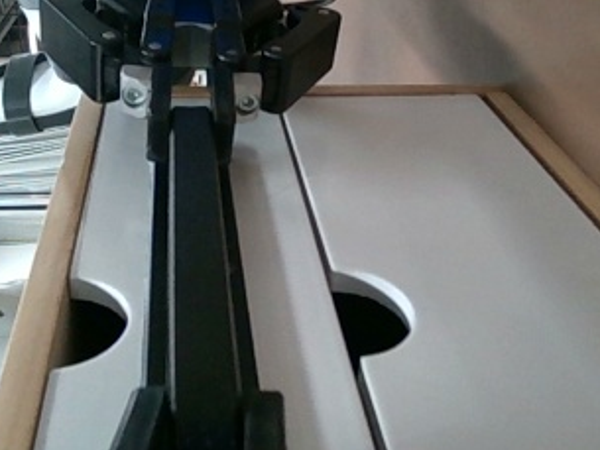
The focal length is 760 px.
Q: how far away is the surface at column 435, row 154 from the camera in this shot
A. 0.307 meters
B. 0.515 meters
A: A
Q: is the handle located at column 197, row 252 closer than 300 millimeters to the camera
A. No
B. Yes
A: B
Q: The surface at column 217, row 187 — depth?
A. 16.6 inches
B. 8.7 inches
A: B
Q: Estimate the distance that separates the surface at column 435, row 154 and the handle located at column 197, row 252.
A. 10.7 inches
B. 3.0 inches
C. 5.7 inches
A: C
